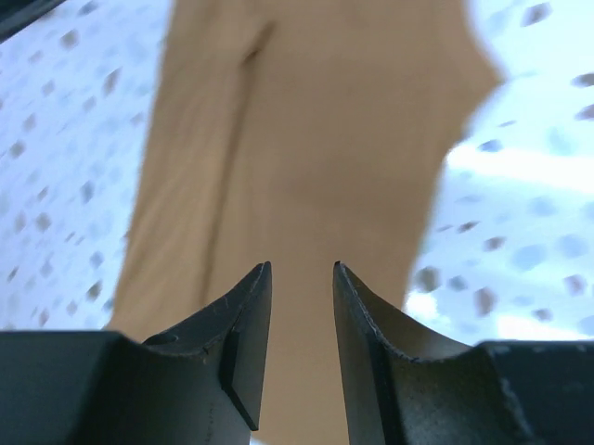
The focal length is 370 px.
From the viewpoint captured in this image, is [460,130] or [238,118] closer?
[460,130]

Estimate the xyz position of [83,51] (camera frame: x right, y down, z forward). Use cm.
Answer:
(-22.0, -17.6, 35.9)

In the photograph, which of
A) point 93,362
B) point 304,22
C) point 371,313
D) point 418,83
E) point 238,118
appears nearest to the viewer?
point 93,362

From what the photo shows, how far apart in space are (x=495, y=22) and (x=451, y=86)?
0.147 feet

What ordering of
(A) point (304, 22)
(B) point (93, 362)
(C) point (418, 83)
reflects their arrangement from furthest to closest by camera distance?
1. (A) point (304, 22)
2. (C) point (418, 83)
3. (B) point (93, 362)

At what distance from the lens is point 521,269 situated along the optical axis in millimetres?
241

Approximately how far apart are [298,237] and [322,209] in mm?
31

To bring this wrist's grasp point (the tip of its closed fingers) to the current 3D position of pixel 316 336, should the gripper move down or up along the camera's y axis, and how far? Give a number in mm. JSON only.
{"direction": "down", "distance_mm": 72}

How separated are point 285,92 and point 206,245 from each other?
0.150 meters

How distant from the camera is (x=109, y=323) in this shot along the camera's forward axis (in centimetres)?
38.9

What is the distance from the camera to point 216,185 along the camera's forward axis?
1.049 ft

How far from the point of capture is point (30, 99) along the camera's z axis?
39.6 centimetres

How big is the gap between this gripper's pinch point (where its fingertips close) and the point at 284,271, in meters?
0.157

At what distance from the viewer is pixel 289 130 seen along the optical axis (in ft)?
0.949

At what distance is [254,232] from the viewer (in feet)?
1.020

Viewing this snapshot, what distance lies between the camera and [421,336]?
7.5cm

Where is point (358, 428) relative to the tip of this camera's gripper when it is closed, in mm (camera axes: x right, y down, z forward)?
(13, 26, -69)

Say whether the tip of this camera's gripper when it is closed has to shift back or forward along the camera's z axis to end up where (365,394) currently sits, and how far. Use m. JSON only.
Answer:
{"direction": "back", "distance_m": 0.076}

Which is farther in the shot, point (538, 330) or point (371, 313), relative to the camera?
point (538, 330)

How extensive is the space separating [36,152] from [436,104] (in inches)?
16.47

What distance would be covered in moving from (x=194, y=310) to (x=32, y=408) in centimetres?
33.1

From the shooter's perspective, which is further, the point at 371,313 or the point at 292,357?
the point at 292,357

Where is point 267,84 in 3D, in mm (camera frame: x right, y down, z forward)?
(-29, -115, 292)

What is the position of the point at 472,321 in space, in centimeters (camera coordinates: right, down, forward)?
(11.9, 6.6, 25.6)

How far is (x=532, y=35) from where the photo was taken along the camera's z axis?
0.734 ft

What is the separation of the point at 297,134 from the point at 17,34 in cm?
35.0

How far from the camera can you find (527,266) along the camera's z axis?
23.9 centimetres
